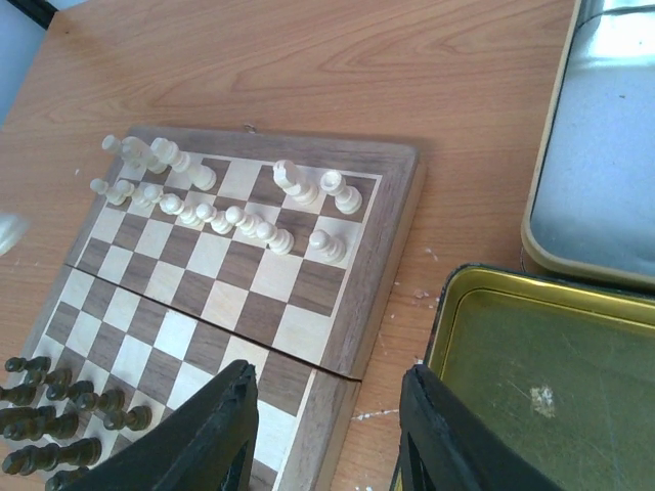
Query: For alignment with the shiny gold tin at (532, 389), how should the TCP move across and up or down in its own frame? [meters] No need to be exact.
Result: Move 0.10 meters to the right and 0.08 meters down.
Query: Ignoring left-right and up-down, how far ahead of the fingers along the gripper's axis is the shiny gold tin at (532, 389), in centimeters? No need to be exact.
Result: About 7 centimeters along the axis.
